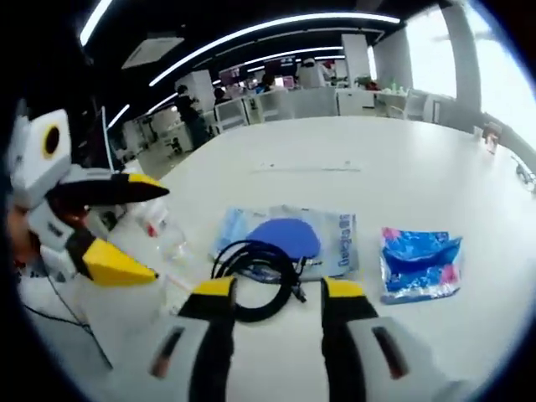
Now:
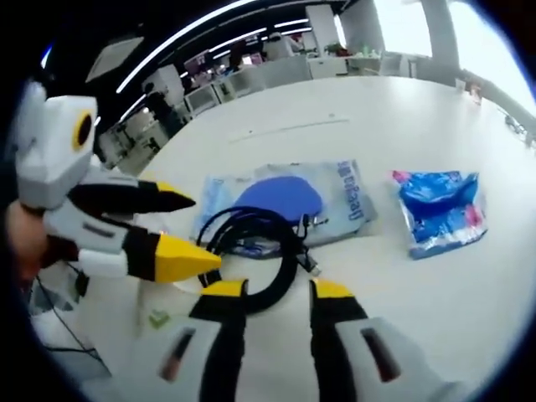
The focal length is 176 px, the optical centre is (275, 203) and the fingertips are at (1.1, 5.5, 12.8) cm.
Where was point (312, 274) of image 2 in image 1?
[301, 302]
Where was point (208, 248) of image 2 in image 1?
[223, 266]
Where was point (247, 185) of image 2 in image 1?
[262, 220]
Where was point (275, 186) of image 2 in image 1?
[285, 226]
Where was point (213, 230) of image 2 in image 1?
[230, 253]
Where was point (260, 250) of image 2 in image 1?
[265, 276]
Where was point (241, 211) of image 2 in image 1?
[254, 243]
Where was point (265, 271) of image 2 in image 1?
[265, 293]
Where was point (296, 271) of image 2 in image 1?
[289, 297]
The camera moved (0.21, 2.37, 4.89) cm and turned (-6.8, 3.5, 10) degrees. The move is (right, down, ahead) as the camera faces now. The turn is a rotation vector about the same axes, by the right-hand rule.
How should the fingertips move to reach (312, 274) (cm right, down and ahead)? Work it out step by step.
Match in image 1: (301, 302)
Lens distortion: too large to triangulate
Depth by eye ≈ 14.9 cm
Right of the camera ≈ 3.4 cm
Down from the camera ≈ 6.4 cm
Offset = (right, down, depth) - fingertips = (3.4, 6.4, 14.9) - (1.1, 5.5, 12.8) = (2.3, 0.9, 2.1) cm
If I closed now, would that point be between the fingertips? no
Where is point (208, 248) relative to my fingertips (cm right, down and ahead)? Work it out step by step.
Match in image 1: (223, 266)
Lens distortion: small
Corrected for the turn = (223, 266) rotated by (6.8, -3.5, -10) degrees = (223, 253)
Disparity in x = 223 - 208 = 15 px
Pixels from centre = 223 - 275 = -52 px
Depth = (focal length · move right - pixels from centre · move ahead) / disparity = (176 · 0.21 - (-52) · 4.89) / 15 = (36.96 - (-254.28)) / 15 = 291.24 / 15 = 19.4 cm
Right of the camera ≈ -8.0 cm
Down from the camera ≈ 5.3 cm
Offset = (right, down, depth) - fingertips = (-8.0, 5.3, 19.4) - (1.1, 5.5, 12.8) = (-9.1, -0.2, 6.6) cm
If I closed now, would that point be between the fingertips? no
